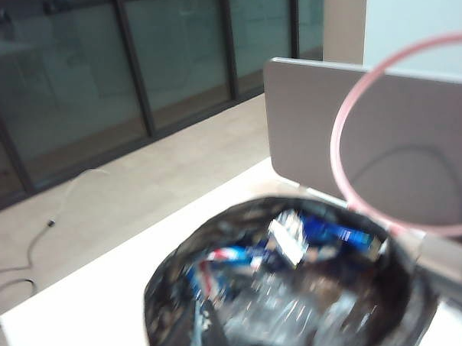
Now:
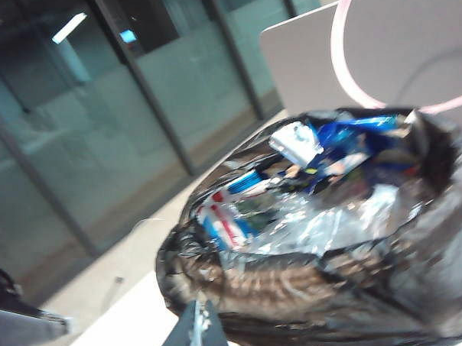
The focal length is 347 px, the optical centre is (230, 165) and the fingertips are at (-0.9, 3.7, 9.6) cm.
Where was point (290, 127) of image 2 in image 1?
[286, 216]
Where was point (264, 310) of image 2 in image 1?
out of view
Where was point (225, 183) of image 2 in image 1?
[216, 244]
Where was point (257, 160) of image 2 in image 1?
[248, 227]
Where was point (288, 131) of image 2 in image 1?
[285, 223]
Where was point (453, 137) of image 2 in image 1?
[411, 277]
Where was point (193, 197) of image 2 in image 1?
[188, 250]
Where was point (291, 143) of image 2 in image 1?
[287, 240]
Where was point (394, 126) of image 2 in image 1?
[368, 248]
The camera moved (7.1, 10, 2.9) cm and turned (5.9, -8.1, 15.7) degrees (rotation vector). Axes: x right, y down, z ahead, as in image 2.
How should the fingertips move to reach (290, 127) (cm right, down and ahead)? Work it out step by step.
In image 1: (286, 216)
Lens distortion: small
Corrected for the turn = (286, 216) rotated by (-5.9, 8.1, -15.7) degrees = (356, 230)
Shift in y = 230 - 127 = 103 px
Pixels from centre = 230 - 165 = 65 px
Depth = (focal length * move down - pixels from centre * move ahead) / shift = (347 * 10 - 65 * 2.9) / 103 = (3470 - 188.5) / 103 = 3281.5 / 103 = 31.9 cm
Right of the camera = (x - centre x) * depth / focal length = (290 - 230) * 31.9 / 347 = 5.5 cm
Down from the camera = (y - centre y) * depth / focal length = (127 - 165) * 31.9 / 347 = -3.5 cm
Offset = (right, down, depth) - fingertips = (5.5, -3.5, 31.9) - (-0.9, 3.7, 9.6) = (6.4, -7.2, 22.3) cm
Is that point where the fingertips would close? no
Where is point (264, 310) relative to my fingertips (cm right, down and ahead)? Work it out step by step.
In image 1: out of view, so can't triangulate
Depth ~ 20.4 cm
Right of the camera = (x - centre x) * depth / focal length = (264 - 230) * 20.4 / 347 = 2.0 cm
Down from the camera = (y - centre y) * depth / focal length = (310 - 165) * 20.4 / 347 = 8.5 cm
Offset = (right, down, depth) - fingertips = (2.0, 8.5, 20.4) - (-0.9, 3.7, 9.6) = (2.9, 4.8, 10.8) cm
Is that point where the fingertips would close? no
